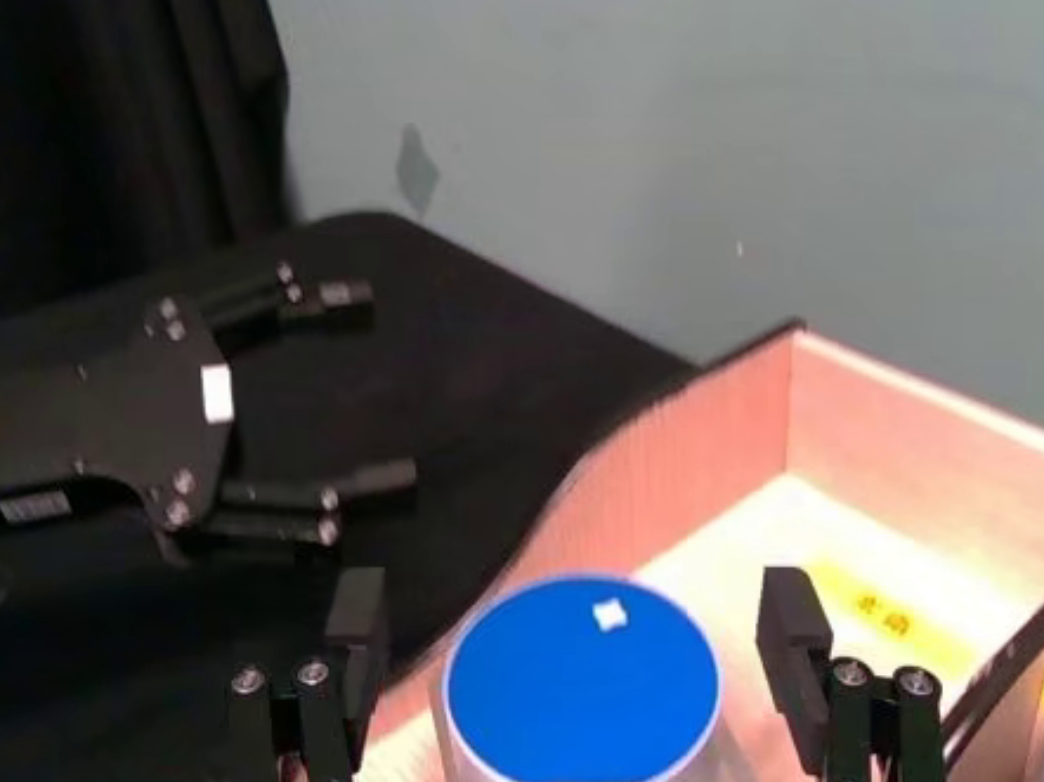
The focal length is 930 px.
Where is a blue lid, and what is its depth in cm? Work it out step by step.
Location: (582, 683)
Edges: (447, 680), (719, 680)
Size in pixels = 719 − 447 = 272 px
Actual size ≈ 5.2 cm
Distance = focal length × actual size / size in pixels = 930 × 5.2 / 272 = 17.8 cm
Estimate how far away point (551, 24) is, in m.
0.542
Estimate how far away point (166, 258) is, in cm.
91.9
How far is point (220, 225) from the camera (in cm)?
91.2
